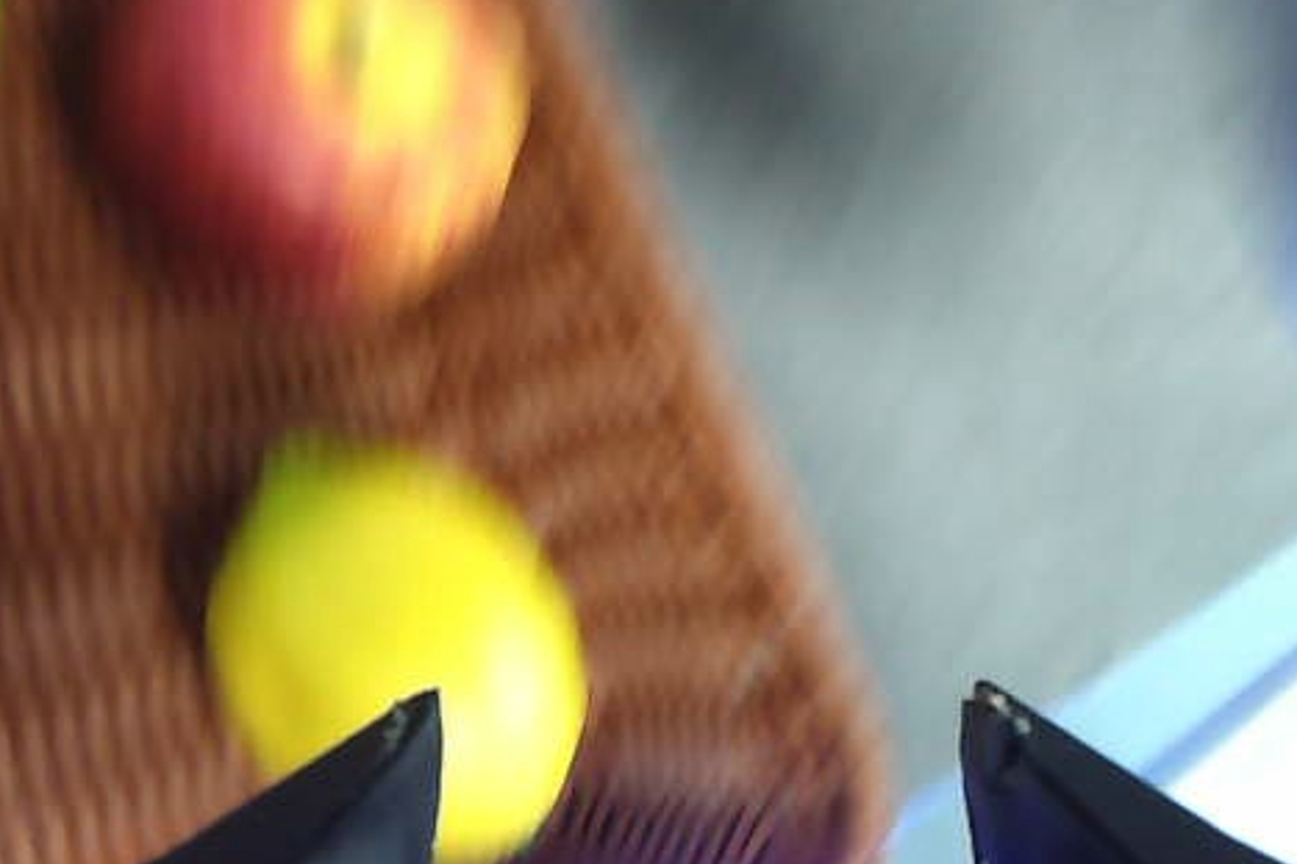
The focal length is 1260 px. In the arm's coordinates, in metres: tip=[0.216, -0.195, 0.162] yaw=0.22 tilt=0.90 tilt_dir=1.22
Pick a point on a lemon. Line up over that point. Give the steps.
Lemon: pixel (395, 623)
Where the gripper would land: (706, 729)
Offset right in the picture ≈ 0.002 m
Offset up in the picture ≈ 0.032 m
Picture right, in the arm's axes = (cos(yaw), sin(yaw)) = (cos(0.22), sin(0.22)) = (0.976, 0.218)
Picture up, in the arm's axes = (-sin(yaw), cos(yaw)) = (-0.218, 0.976)
Move = offset right · picture right + offset up · picture up = 0.002 · (0.976, 0.218) + 0.032 · (-0.218, 0.976) = (-0.005, 0.032) m
New position = tip + move = (0.216, -0.195) + (-0.005, 0.032) = (0.211, -0.163) m
Distance to move = √((-0.005)² + 0.032²) = 0.032 m
Lined up to begin with (within 0.02 m)? 0.032 ≥ 0.02, so no
